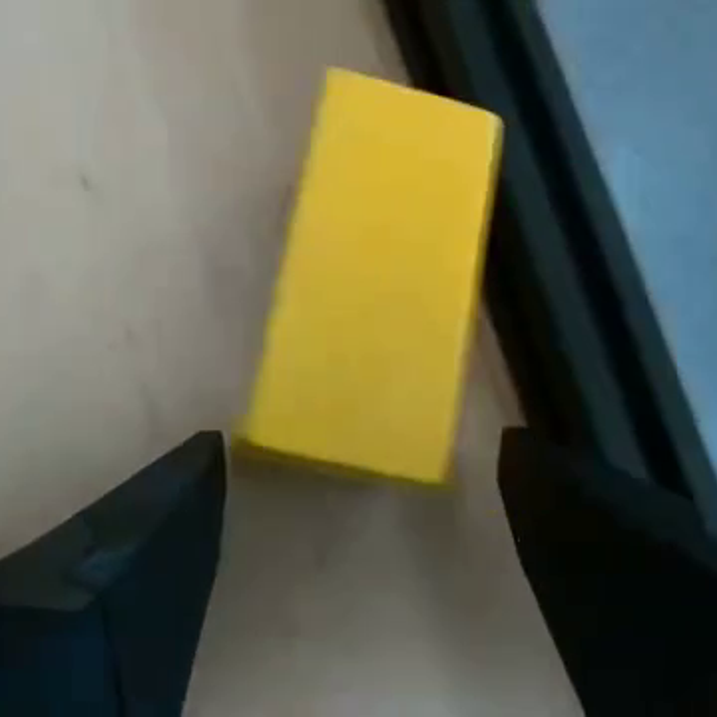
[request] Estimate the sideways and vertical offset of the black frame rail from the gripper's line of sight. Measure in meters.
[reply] 0.036 metres to the right / 0.024 metres up
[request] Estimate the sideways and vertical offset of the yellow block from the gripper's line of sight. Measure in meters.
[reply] 0.001 metres to the right / 0.033 metres up
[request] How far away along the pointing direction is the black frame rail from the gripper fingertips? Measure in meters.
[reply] approximately 0.015 metres
